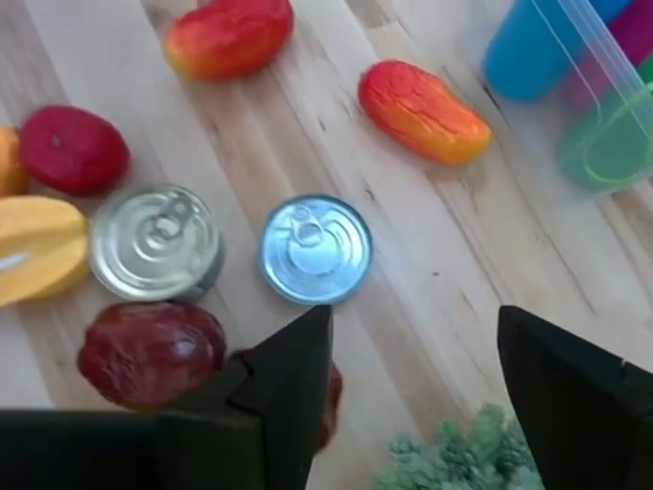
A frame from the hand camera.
to point at the red fruit seen at (72, 144) how must the gripper move in left right and up down
Answer in m. -> 0.221 meters to the left / 0.015 meters up
How far into the scene is the red fruit seen at (72, 144), counting from the camera? Answer in m. -> ~0.305 meters
Am I to the right of the can seen at (158, 253), meaning I should slide left? -> yes
